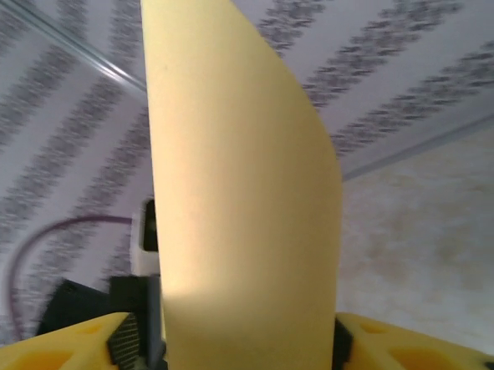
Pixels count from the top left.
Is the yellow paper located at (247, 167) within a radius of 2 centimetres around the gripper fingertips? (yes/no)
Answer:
no
